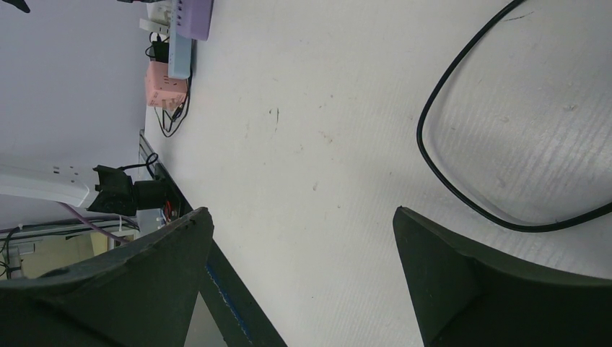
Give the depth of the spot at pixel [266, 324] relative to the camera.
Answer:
38.0 centimetres.
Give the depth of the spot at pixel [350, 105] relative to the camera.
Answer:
26.1 centimetres.
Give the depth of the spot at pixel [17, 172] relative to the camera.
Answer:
48.9 centimetres.
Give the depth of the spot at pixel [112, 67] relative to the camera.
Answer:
78.5 centimetres.
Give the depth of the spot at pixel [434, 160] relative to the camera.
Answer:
20.5 centimetres.
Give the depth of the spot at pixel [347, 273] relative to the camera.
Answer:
26.9 centimetres.
